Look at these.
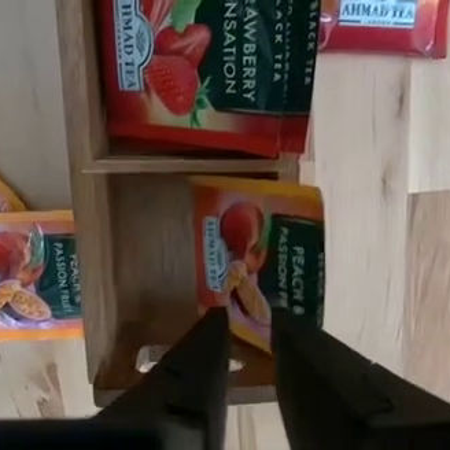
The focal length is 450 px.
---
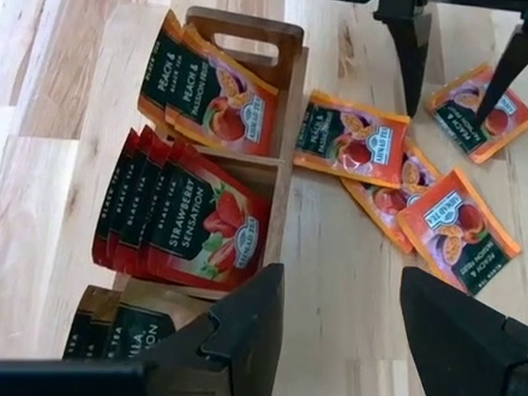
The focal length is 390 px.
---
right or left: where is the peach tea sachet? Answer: right
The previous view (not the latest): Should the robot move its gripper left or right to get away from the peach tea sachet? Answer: right
